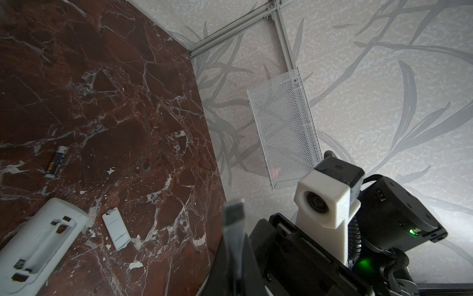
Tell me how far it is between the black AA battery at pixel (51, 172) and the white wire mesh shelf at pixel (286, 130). I'd say 593 mm.
